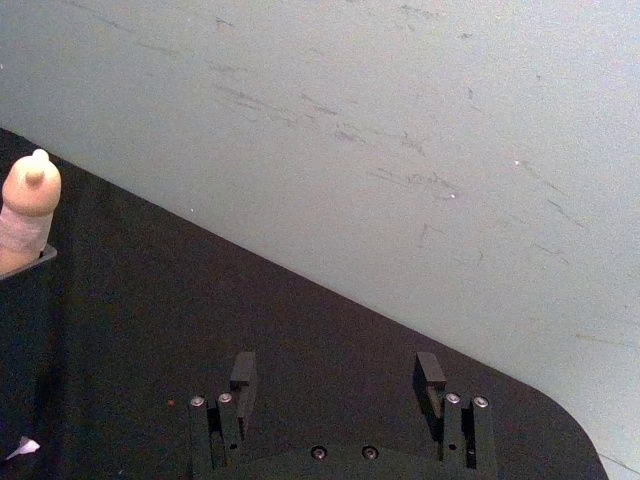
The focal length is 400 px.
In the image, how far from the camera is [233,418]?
0.422ft

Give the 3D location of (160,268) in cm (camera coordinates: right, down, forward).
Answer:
(-15.1, 2.7, 37.7)

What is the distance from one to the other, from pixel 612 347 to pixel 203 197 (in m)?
0.467

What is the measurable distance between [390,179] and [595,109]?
0.593 ft

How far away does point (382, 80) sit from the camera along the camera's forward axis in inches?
14.36

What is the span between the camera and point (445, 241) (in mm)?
402

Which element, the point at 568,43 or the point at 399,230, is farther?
the point at 399,230

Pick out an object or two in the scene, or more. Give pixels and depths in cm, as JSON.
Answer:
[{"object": "spoon", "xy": [27, 206], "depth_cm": 13.7}]

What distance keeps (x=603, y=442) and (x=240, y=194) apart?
49.5 centimetres

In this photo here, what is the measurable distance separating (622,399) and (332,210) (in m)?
0.367

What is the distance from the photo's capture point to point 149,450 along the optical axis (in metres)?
0.235

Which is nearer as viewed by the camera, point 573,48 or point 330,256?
point 573,48

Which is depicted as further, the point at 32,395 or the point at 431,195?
the point at 431,195

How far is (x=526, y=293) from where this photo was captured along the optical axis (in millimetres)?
400

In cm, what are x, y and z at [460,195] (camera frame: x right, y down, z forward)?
(13.9, -4.4, 38.2)

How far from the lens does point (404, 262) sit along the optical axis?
0.423 m

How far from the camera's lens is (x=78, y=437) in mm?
227

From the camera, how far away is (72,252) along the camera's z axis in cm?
35.4
